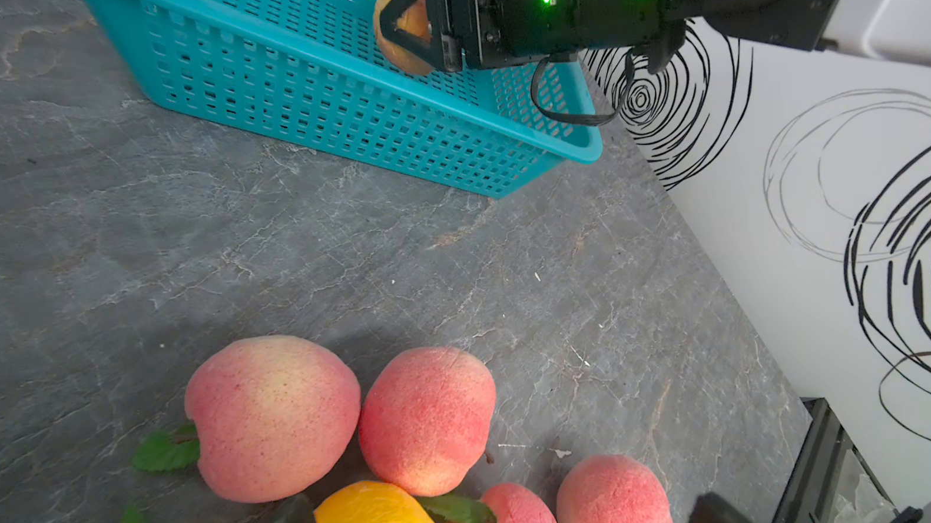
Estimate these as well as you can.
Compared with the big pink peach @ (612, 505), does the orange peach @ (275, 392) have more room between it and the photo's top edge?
no
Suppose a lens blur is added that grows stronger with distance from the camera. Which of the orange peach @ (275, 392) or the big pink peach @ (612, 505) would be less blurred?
the orange peach
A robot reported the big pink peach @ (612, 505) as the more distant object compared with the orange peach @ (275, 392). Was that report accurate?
yes
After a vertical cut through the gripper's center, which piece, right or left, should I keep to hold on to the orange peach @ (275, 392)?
left
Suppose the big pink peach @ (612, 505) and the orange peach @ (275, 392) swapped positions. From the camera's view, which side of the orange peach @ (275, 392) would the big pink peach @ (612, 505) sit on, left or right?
left
